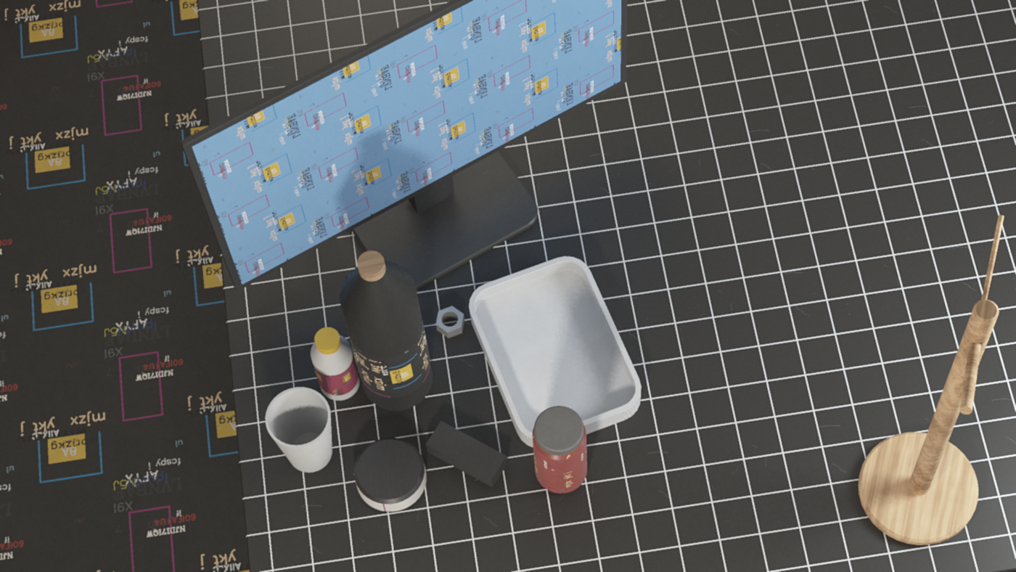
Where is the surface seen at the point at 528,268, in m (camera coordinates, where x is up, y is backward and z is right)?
(0.022, -2.506, 0.026)

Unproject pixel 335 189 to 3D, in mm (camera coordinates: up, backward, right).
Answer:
(116, -2392, -206)

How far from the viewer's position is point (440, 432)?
7.929 ft

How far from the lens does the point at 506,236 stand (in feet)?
8.373

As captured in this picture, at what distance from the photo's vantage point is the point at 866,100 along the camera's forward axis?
262.9 cm

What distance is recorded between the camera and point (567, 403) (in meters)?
2.450

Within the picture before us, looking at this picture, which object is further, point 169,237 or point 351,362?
point 169,237

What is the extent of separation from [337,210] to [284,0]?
0.442m

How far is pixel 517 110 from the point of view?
8.131ft

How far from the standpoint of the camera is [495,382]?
2471mm

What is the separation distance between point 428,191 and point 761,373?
0.478 m

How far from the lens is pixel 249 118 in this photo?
2174mm

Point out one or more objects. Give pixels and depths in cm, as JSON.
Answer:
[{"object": "bottle", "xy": [387, 332], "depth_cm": 226.3}]

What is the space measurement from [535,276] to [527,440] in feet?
0.734

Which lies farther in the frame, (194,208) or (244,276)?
(194,208)

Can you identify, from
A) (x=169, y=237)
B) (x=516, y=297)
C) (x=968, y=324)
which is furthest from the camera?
(x=169, y=237)

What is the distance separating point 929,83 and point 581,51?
50.3cm

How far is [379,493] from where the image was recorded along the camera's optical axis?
2375mm
